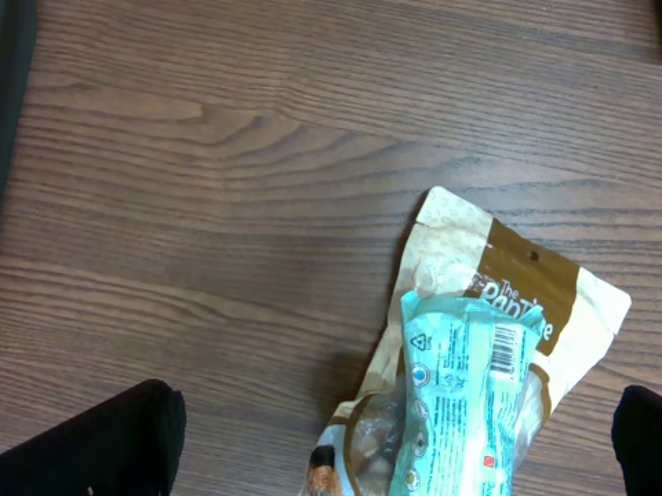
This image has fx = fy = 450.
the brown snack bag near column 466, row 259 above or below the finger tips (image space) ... Above.
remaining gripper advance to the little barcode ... 5 inches.
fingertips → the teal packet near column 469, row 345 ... 6 inches.
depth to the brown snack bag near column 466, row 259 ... 10 inches.
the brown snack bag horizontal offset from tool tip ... Right 2 inches.
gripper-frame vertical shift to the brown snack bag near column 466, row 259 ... Down 2 inches.
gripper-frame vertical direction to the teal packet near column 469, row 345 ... Down.
